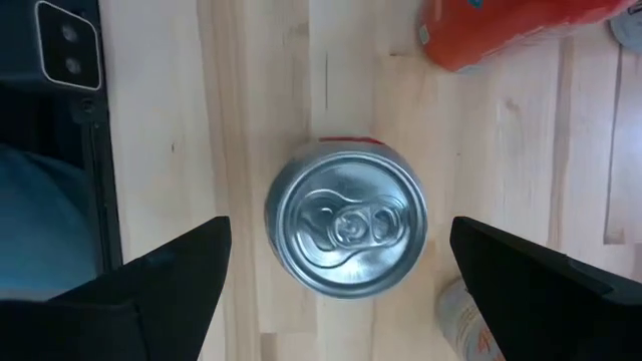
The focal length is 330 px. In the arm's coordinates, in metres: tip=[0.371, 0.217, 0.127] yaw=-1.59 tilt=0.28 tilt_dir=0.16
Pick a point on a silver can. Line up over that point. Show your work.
Silver can: at (346, 212)
Spot straight below the gripper: (350, 228)
Gap right in the image ≈ -0.002 m
Gap up in the image ≈ 0.006 m
Image right, in the arm's axes = (cos(yaw), sin(yaw)) = (cos(-1.59), sin(-1.59)) = (-0.019, -1.000)
Image up, in the arm's axes = (-sin(yaw), cos(yaw)) = (1.000, -0.019)
Move = gap right × image right + gap up × image up = -0.002 × (-0.019, -1.000) + 0.006 × (1.000, -0.019) = (0.006, 0.002) m
New position = tip + move = (0.371, 0.217) + (0.006, 0.002) = (0.377, 0.219) m
Distance to move = √(0.006² + 0.002²) = 0.006 m
Lined up to begin with (within 0.02 m)? 0.006 < 0.02, so yes
